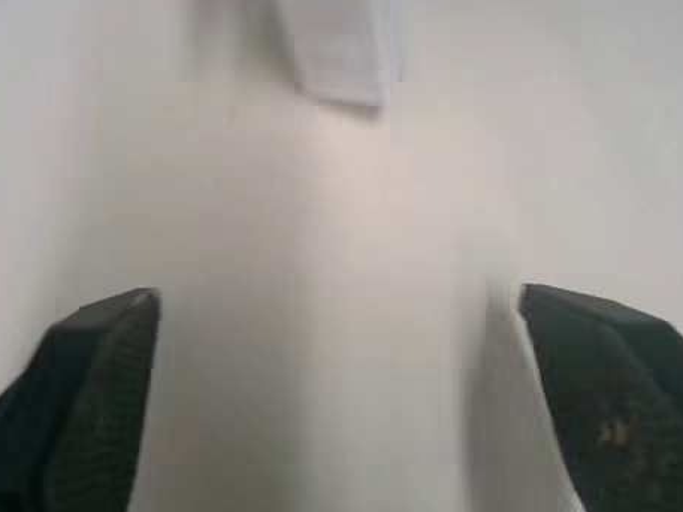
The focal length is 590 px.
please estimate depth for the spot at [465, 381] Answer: About 107 mm
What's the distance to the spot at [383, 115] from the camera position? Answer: About 135 mm
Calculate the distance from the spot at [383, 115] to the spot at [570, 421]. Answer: About 77 mm
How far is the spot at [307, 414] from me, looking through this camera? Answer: About 105 mm
